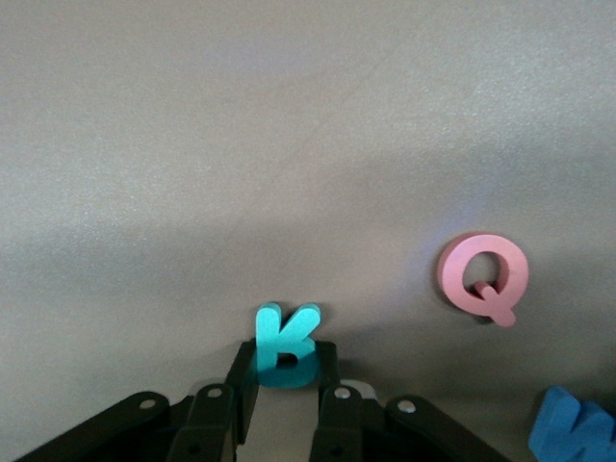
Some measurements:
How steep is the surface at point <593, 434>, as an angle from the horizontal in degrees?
1
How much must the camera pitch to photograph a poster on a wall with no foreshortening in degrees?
82
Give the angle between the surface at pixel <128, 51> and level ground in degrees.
0
